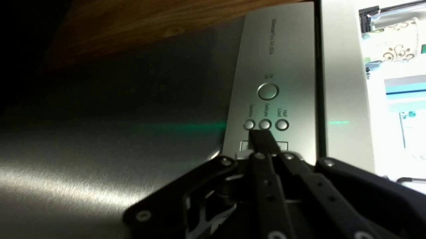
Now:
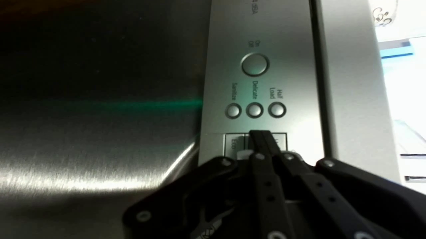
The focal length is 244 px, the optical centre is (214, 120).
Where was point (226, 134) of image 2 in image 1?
[242, 142]
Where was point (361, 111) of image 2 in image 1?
[349, 127]
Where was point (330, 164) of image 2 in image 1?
on the gripper
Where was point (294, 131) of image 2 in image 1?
[294, 141]
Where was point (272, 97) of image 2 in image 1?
[279, 115]
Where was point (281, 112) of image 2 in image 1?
[284, 126]
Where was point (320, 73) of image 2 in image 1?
[319, 98]
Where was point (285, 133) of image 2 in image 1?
[286, 142]
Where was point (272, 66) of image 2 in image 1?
[281, 92]
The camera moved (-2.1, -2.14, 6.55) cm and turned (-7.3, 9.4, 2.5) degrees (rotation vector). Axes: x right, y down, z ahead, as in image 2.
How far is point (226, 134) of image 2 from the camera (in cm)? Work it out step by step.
In image 1: (242, 142)
Lens distortion: small
With the camera's turn undone = (242, 142) rotated by (7.3, -9.4, -2.5) degrees = (202, 110)
Parallax in x = 202 - 226 = -24 px
Pixels from centre = 202 - 214 = -12 px
Depth = (focal length * move right - pixels from centre * move ahead) / parallax = (244 * (-2.1) - (-12) * 6.55) / (-24) = (-512.4 - (-78.6)) / (-24) = -433.8 / (-24) = 18.1 cm
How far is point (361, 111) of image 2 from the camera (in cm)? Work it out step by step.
In image 1: (349, 127)
Lens distortion: small
With the camera's turn undone = (349, 127) rotated by (7.3, -9.4, -2.5) degrees = (301, 92)
Parallax in x = 301 - 361 = -60 px
Pixels from centre = 301 - 214 = 87 px
Depth = (focal length * move right - pixels from centre * move ahead) / parallax = (244 * (-2.1) - 87 * 6.55) / (-60) = (-512.4 - 569.85) / (-60) = -1082.25 / (-60) = 18.0 cm
